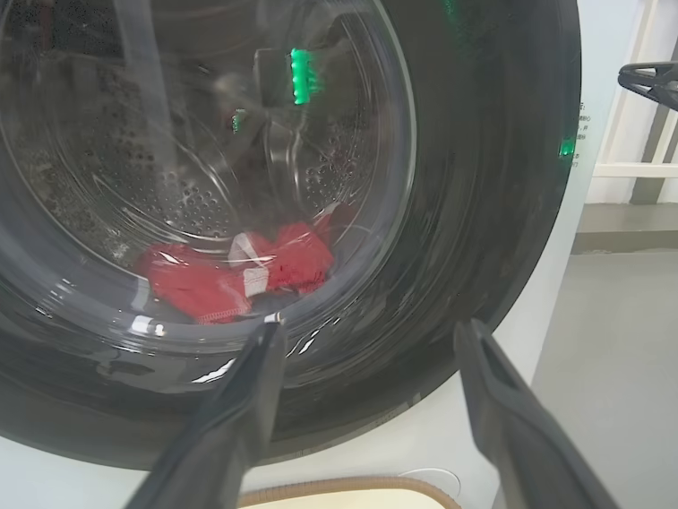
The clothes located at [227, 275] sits 412 mm from the camera.
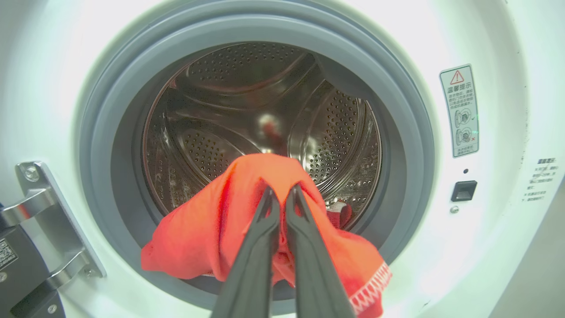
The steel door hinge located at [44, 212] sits 194 mm from the camera.
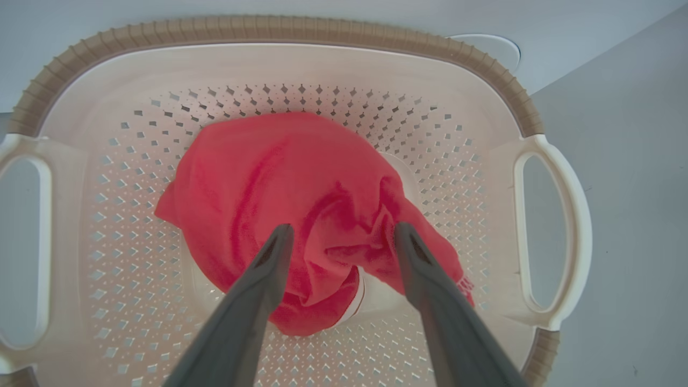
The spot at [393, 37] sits 159 mm from the camera.
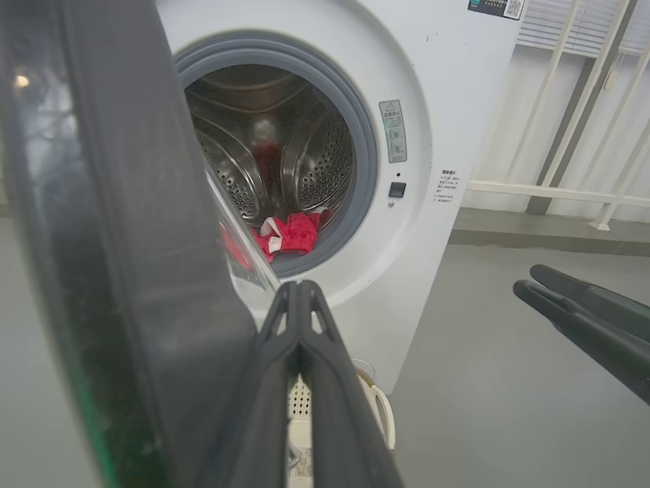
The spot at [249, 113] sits 767 mm from the camera.
